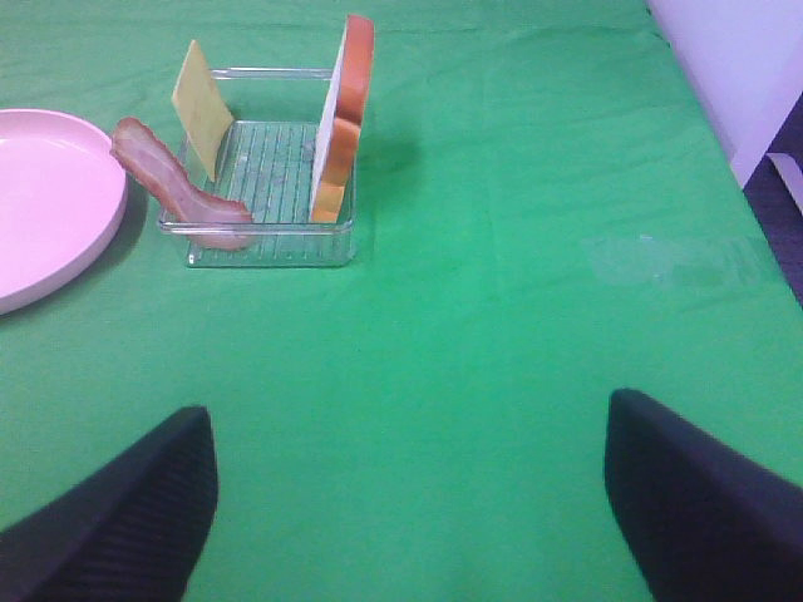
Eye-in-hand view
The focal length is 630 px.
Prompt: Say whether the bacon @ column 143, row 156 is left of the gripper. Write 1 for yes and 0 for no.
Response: 1

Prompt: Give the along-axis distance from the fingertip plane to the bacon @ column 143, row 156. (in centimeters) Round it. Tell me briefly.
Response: The approach-axis offset between the TCP and the bacon @ column 143, row 156 is 32cm.

